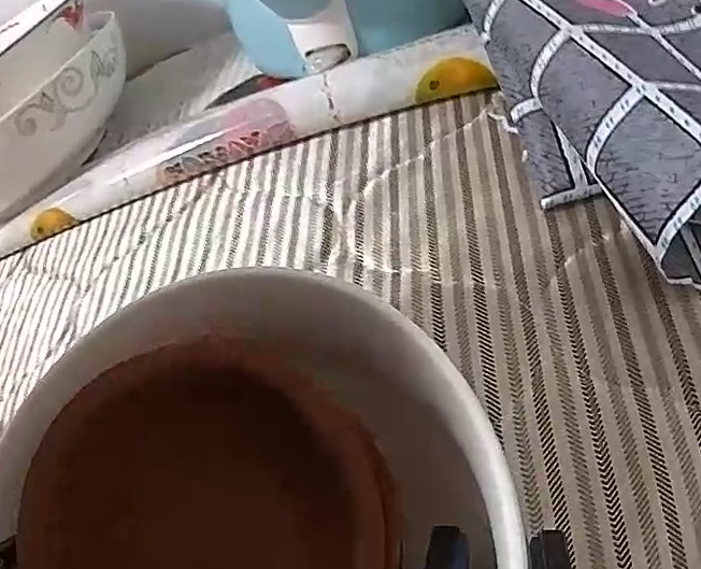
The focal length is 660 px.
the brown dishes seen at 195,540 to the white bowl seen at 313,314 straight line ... 52 millimetres
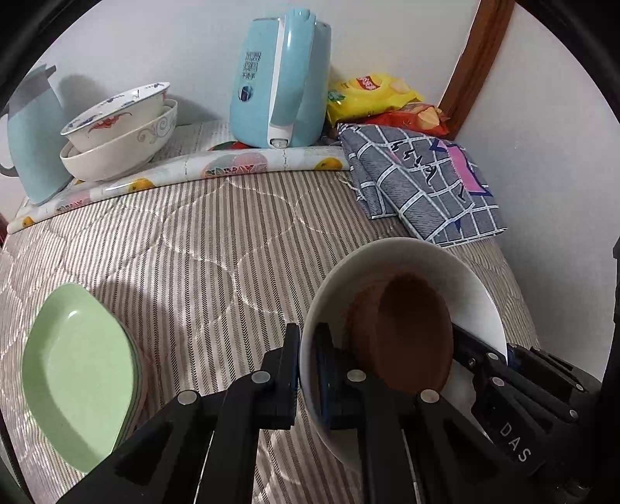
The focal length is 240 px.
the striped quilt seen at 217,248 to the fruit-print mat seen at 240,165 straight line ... 112 millimetres
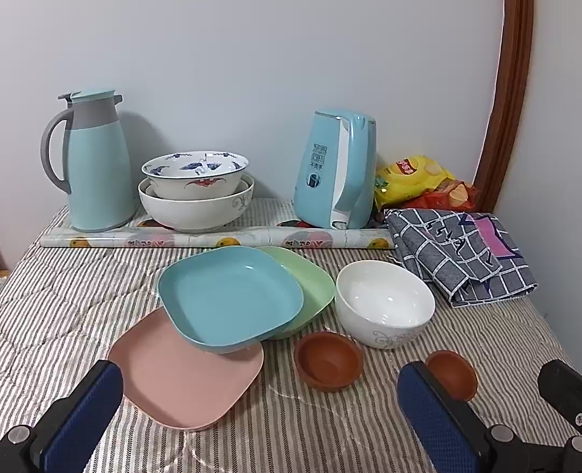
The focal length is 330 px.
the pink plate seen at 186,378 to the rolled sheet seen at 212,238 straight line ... 241 millimetres
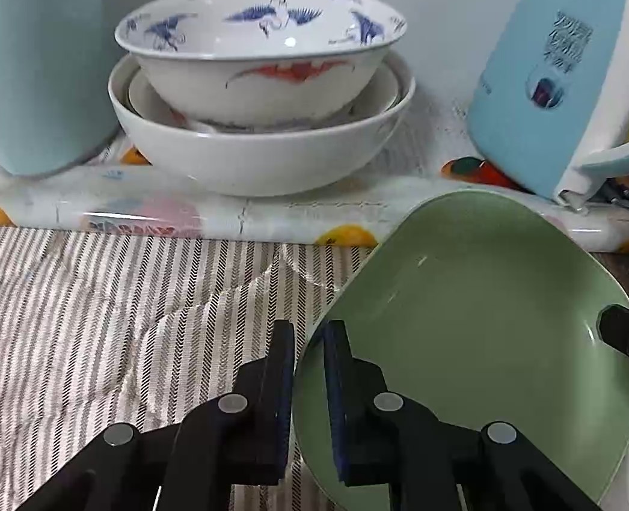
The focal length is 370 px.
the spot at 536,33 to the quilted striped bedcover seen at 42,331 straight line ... 376 millimetres
